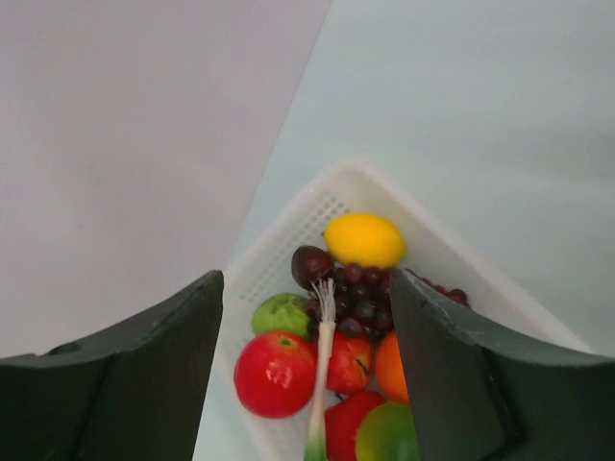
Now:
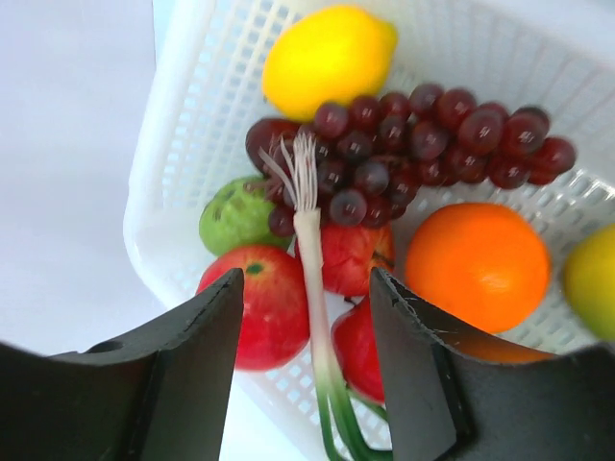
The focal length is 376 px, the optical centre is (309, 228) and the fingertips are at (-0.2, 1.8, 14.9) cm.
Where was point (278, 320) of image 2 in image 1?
[293, 380]
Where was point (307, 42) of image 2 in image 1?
[352, 227]
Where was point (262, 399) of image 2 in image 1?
[260, 442]
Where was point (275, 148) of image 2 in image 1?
[318, 280]
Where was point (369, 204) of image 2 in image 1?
[363, 325]
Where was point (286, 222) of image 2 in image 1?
[316, 328]
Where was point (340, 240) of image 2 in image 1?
[342, 345]
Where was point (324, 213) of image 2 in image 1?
[337, 326]
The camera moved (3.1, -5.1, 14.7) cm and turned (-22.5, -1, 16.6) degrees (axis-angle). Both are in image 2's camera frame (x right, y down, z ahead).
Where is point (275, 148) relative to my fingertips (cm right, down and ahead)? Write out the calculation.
Same point in image 1: (318, 280)
Lens distortion: small
With the camera's turn undone = (318, 280) rotated by (22.5, 1, -16.6) degrees = (318, 126)
Shift in x = 318 − 275 = 43 px
Pixels from centre = 318 − 309 = 9 px
Depth = (focal length × move right − pixels from centre × move ahead) ÷ shift = (376 × 3.1 − 9 × 14.7) ÷ 43 = (1165.6 − 132.3) ÷ 43 = 1033.3 ÷ 43 = 24.0 cm
Right of the camera = (x − centre x) × depth ÷ focal length = (275 − 309) × 24.0 ÷ 376 = -2.2 cm
Down from the camera = (y − centre y) × depth ÷ focal length = (148 − 228) × 24.0 ÷ 376 = -5.1 cm
From the fingertips = (right, down, depth) − fingertips = (-2.2, -5.1, 24.0) − (-0.2, 1.8, 14.9) = (-2.0, -6.9, 9.1) cm
Between the fingers? no
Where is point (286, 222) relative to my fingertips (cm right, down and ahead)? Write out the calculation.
Same point in image 1: (316, 328)
Lens distortion: small
With the camera's turn undone = (316, 328) rotated by (22.5, 1, -16.6) degrees = (329, 173)
Shift in y = 173 − 222 = -49 px
Pixels from centre = 173 − 228 = -55 px
Depth = (focal length × move down − pixels from centre × move ahead) ÷ shift = (376 × (-5.1) − (-55) × 14.7) ÷ (-49) = (-1917.6 − (-808.5)) ÷ (-49) = -1109.1 ÷ (-49) = 22.6 cm
Right of the camera = (x − centre x) × depth ÷ focal length = (286 − 309) × 22.6 ÷ 376 = -1.4 cm
Down from the camera = (y − centre y) × depth ÷ focal length = (222 − 228) × 22.6 ÷ 376 = -0.4 cm
From the fingertips = (right, down, depth) − fingertips = (-1.4, -0.4, 22.6) − (-0.2, 1.8, 14.9) = (-1.2, -2.2, 7.7) cm
Between the fingers? no
